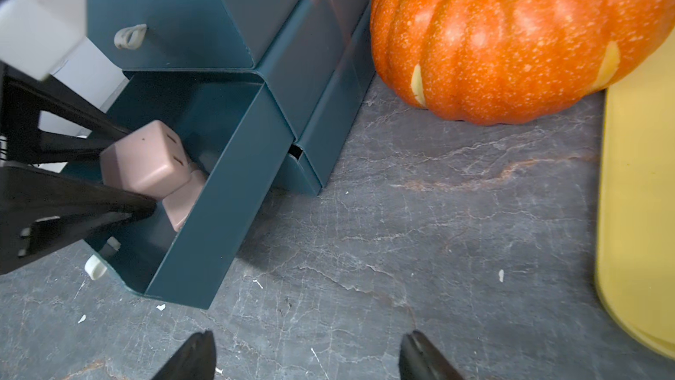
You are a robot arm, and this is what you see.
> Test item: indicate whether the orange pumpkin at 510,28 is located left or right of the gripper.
Right.
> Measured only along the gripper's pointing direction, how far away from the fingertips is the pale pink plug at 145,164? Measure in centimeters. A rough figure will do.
10 centimeters.
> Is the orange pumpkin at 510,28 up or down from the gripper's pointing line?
Up.
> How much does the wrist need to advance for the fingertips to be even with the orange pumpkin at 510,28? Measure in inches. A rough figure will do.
6 inches.
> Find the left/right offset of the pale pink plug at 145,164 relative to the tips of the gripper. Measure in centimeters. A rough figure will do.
10 centimeters left.
